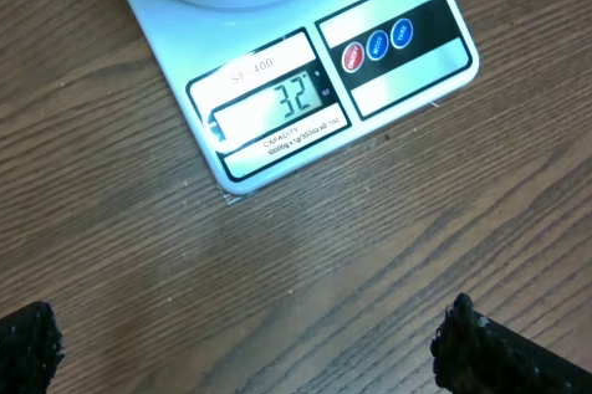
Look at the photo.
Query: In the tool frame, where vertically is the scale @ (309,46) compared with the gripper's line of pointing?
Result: 4.5 centimeters up.
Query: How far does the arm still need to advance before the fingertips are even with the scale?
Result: 14.3 centimeters.
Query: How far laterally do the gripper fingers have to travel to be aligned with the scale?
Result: 2.7 centimeters right.
